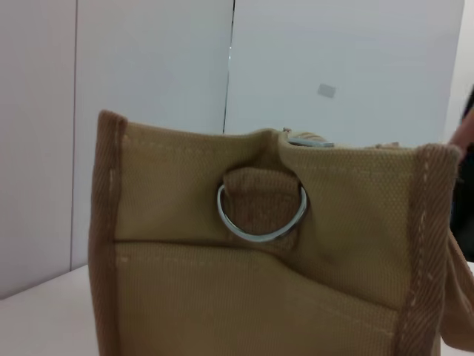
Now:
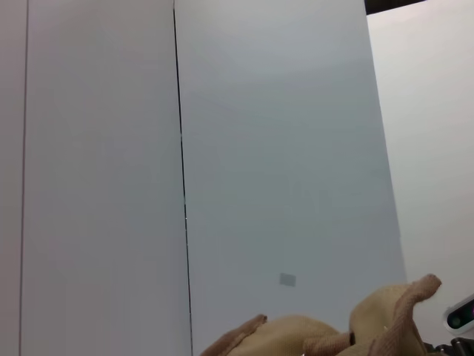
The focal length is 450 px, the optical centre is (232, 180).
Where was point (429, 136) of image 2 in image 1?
out of view
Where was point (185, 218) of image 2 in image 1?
[233, 12]
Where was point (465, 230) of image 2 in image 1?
out of view
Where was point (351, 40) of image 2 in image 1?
out of view
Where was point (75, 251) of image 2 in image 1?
[126, 20]
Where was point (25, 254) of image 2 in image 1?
[80, 11]
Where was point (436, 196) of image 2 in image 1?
out of view
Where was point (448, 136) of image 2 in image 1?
out of view
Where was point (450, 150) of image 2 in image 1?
out of view
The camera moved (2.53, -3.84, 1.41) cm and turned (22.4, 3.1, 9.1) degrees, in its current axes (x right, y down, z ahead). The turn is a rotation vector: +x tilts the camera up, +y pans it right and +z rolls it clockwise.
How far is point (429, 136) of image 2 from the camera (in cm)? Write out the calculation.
In image 1: out of view, so can't triangulate
Depth ≈ 179.4 cm
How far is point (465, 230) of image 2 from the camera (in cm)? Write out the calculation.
In image 1: out of view, so can't triangulate
Depth ≈ 169.0 cm
